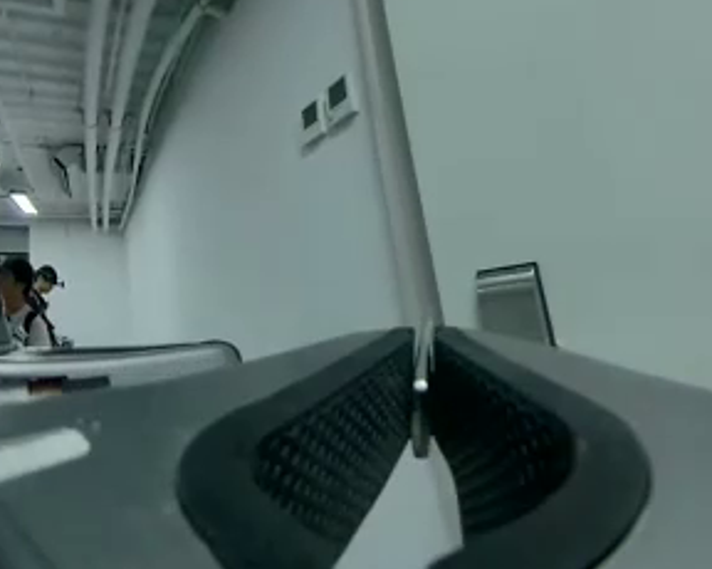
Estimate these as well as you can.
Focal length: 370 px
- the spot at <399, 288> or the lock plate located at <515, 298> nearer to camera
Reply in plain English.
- I'd say the lock plate located at <515, 298>.
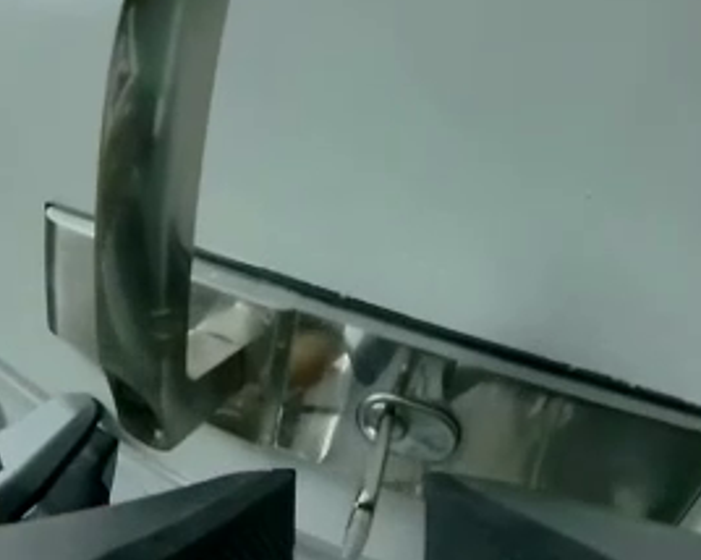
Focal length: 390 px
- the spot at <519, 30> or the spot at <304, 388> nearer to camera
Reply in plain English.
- I'd say the spot at <519, 30>.
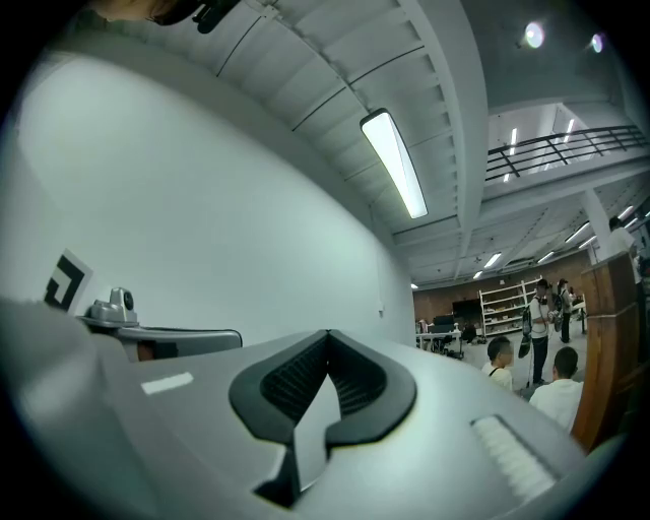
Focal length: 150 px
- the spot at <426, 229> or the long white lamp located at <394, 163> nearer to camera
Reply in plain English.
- I'd say the long white lamp located at <394, 163>.
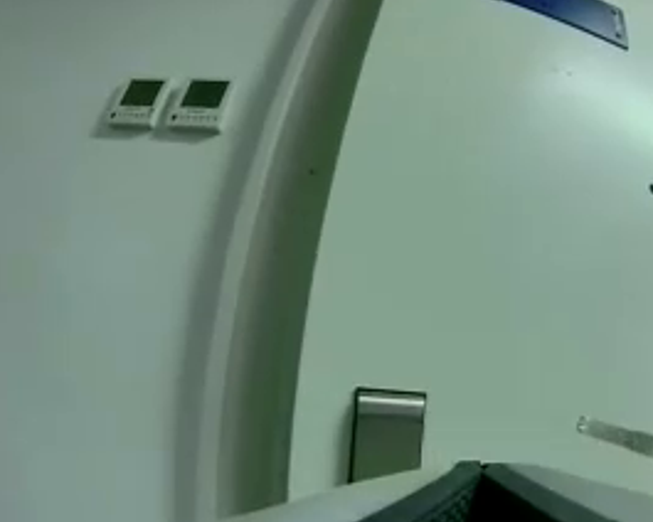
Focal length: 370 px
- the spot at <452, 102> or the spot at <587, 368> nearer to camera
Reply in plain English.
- I'd say the spot at <587, 368>.
